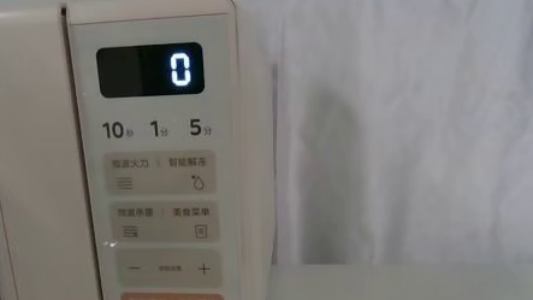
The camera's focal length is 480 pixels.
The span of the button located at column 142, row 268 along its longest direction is 0.057 meters.
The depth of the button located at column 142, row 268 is 0.256 meters.
